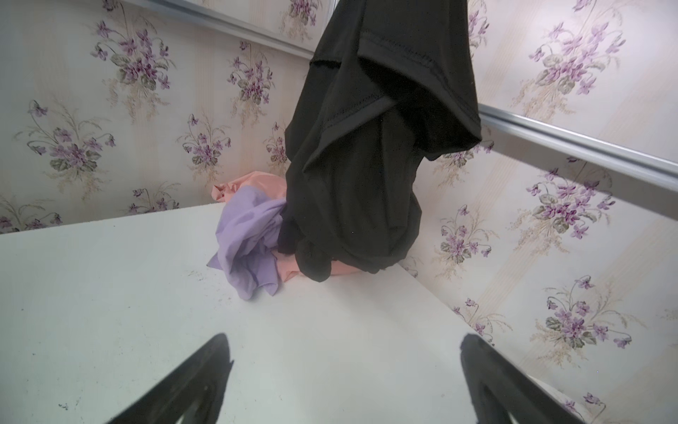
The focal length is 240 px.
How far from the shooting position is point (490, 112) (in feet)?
1.446

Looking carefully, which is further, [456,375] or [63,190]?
[63,190]

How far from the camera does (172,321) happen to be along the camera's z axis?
363mm

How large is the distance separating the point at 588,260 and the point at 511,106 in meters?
0.298

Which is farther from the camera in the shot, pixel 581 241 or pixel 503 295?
pixel 503 295

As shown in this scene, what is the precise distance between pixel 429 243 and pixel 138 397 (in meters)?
0.584

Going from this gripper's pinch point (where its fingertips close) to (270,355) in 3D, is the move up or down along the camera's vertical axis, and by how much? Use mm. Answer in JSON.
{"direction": "down", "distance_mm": 157}

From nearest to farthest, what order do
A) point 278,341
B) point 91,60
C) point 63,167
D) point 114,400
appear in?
point 114,400 < point 278,341 < point 91,60 < point 63,167

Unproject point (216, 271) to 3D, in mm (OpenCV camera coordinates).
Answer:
(-245, 111, 461)

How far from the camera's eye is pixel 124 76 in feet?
1.493

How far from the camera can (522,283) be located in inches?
19.20

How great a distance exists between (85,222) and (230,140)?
13.73 inches

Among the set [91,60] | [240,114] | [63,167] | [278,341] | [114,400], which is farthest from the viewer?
[240,114]

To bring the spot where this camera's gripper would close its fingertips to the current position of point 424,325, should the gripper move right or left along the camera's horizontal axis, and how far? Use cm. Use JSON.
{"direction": "right", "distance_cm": 16.7}

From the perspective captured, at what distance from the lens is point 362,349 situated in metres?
0.411

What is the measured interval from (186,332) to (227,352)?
13.49 inches

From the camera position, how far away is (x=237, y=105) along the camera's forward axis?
61.7cm

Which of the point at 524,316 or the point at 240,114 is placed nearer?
the point at 524,316

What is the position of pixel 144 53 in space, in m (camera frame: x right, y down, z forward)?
(-0.384, -0.284, 0.459)

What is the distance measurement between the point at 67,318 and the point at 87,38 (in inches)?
16.69

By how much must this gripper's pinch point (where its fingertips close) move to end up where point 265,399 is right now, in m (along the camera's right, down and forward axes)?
(-0.103, 0.185, 0.222)

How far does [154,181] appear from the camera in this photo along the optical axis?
22.44 inches

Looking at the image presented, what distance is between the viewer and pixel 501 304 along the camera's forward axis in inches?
20.24

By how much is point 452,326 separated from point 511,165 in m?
0.337

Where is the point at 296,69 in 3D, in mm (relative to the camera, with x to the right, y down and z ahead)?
(-134, -375, 675)

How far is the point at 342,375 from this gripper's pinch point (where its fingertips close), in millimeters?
330

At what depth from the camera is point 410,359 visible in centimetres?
42.0
